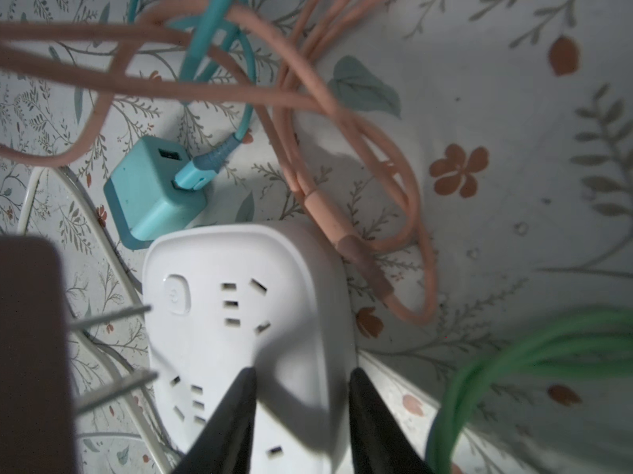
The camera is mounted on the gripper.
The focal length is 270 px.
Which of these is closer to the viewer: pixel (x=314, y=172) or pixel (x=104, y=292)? pixel (x=314, y=172)
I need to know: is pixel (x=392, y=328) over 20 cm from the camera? No.
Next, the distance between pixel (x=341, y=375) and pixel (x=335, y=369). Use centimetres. 0.4
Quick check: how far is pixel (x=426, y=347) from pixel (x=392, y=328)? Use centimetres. 1.3
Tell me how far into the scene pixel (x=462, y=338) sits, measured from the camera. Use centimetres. 9.2
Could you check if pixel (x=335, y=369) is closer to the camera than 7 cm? No.
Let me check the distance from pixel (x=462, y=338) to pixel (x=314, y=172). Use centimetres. 7.9
